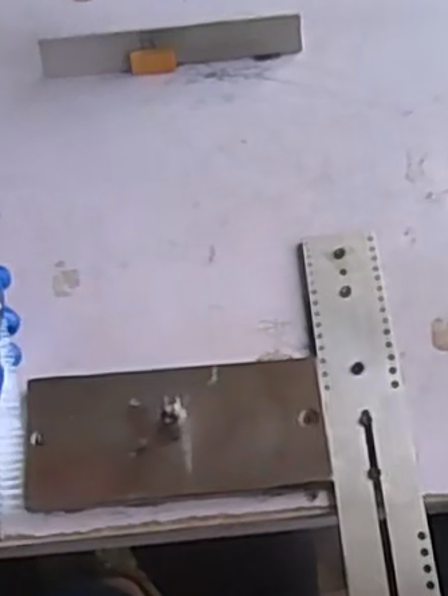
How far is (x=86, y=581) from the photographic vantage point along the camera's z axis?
90.8 centimetres

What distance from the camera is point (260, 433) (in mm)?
516

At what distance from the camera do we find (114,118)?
64.6cm

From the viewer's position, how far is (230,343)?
55.2cm

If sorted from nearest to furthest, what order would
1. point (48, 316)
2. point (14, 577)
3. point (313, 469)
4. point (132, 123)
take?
1. point (313, 469)
2. point (48, 316)
3. point (132, 123)
4. point (14, 577)

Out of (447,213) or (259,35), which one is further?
(259,35)

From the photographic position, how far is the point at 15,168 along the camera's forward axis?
0.615 m

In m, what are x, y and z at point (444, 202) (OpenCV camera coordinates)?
(0.155, -0.067, 0.597)

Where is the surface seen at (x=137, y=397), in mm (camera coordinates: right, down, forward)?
(-52, 60, 519)

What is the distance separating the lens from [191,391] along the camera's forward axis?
0.527 meters

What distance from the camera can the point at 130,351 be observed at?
55.4cm

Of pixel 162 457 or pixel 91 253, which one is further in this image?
pixel 91 253

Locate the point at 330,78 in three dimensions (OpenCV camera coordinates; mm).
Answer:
(83, -171, 662)

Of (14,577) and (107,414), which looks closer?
(107,414)

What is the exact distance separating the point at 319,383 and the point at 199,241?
135mm

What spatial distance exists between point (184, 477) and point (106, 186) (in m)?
0.222

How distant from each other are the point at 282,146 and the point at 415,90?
0.119 m

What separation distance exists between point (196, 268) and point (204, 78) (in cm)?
17.4

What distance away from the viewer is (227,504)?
50.6 cm

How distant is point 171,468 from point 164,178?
0.707 feet

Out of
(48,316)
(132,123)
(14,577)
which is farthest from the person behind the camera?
(14,577)

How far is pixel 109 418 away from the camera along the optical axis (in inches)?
20.24

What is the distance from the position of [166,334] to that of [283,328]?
0.076 m
